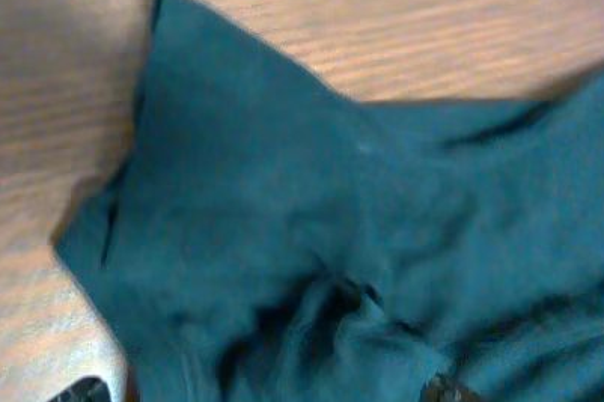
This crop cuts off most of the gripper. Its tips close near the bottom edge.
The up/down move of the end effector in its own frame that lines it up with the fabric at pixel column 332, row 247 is 3.6 centimeters down.
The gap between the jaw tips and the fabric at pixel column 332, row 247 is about 13.7 centimeters.
